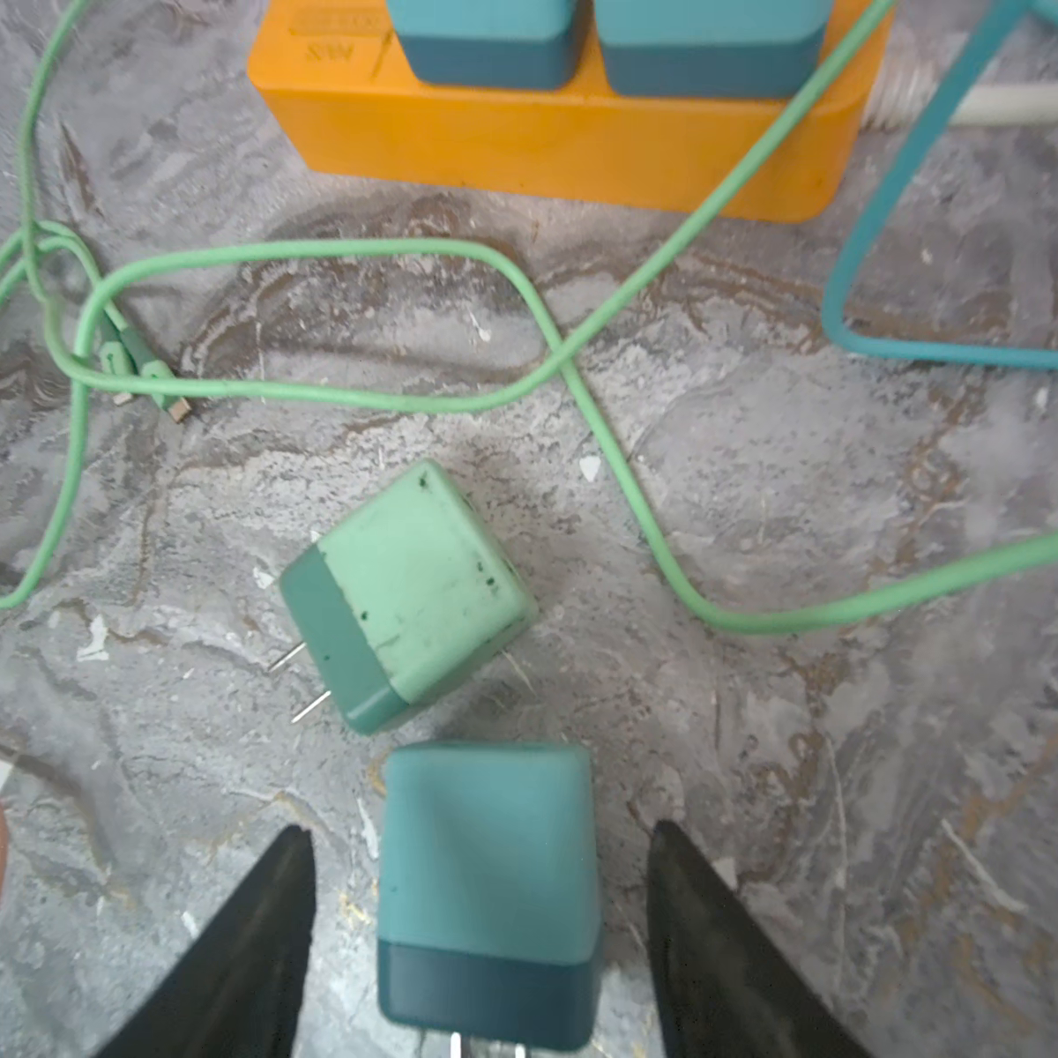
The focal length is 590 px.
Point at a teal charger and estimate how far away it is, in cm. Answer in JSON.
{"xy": [486, 872], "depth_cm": 11.0}
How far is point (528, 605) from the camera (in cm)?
12.7
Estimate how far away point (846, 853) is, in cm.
11.7
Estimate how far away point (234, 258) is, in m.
0.18
